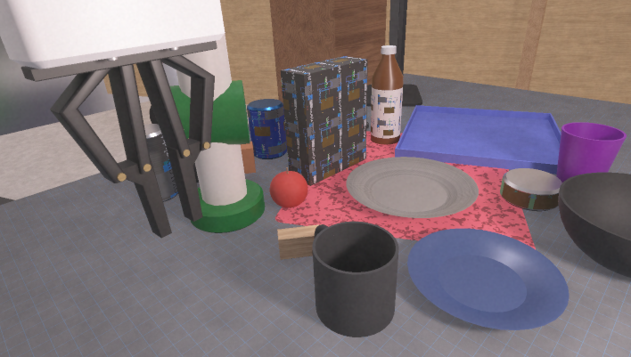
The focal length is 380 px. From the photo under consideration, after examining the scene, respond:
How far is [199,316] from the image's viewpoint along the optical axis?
1.387ft

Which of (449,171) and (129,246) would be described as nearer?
(129,246)

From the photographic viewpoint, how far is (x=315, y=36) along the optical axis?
1698 millimetres

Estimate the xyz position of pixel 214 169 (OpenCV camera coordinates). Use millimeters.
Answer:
(-143, -13, 539)

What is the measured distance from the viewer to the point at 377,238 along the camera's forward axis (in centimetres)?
42.2

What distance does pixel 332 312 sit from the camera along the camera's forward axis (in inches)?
15.13

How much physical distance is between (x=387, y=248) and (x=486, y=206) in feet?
0.87

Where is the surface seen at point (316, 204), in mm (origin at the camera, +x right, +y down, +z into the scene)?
(2, 42, 623)

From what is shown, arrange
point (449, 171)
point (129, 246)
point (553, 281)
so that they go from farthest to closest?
point (449, 171), point (129, 246), point (553, 281)

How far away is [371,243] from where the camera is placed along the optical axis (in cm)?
43.1

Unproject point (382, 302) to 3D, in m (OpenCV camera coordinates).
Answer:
(0.066, 0.122, 0.376)

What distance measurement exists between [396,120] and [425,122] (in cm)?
16.3

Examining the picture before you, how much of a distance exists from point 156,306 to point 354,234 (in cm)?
24.1

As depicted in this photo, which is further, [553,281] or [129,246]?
[129,246]

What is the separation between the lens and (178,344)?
0.39 meters

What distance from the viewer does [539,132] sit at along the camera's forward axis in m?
0.85

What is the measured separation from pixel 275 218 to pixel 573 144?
1.525 ft

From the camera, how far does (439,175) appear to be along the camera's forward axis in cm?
67.1

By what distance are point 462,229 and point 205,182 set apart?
1.193 feet

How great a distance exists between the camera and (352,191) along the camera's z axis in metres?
0.61

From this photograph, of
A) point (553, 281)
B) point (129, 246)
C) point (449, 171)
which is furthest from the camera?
point (449, 171)

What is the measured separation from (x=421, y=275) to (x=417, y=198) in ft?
0.64
